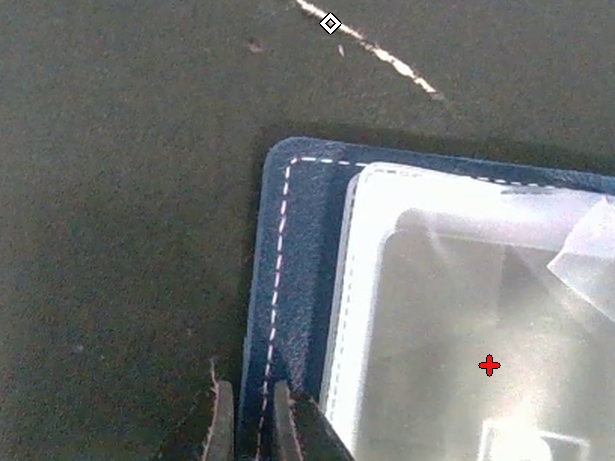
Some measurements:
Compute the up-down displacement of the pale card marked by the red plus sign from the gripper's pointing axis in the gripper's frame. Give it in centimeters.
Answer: 0.5 cm up
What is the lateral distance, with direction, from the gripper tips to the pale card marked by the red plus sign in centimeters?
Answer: 4.0 cm to the right
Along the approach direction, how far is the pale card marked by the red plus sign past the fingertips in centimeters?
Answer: approximately 0.8 cm
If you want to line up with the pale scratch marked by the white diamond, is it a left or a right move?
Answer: right
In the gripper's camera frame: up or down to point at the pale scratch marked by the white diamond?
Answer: up
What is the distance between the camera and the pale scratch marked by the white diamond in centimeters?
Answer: approximately 9.9 cm
